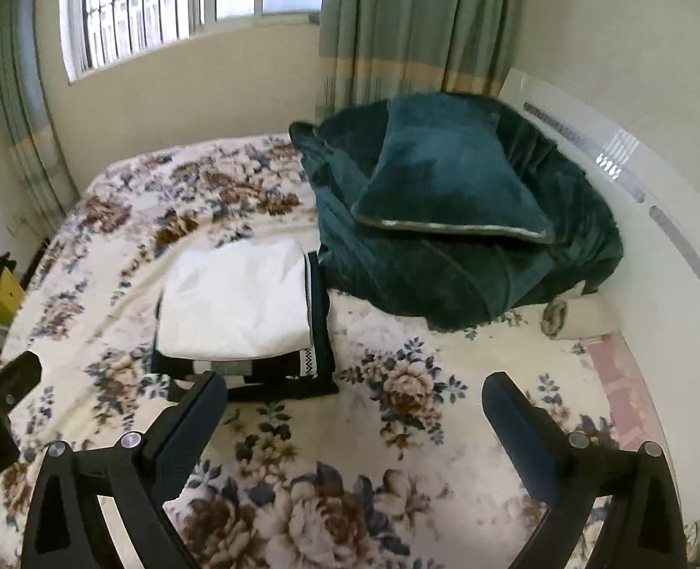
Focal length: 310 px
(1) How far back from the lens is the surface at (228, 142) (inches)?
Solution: 44.6
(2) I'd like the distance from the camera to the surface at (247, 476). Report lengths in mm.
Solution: 416
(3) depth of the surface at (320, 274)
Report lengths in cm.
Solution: 54.4
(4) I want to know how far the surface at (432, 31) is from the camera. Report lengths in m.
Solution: 0.996
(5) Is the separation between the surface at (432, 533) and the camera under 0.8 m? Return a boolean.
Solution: True
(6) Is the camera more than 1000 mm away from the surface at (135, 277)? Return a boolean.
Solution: False
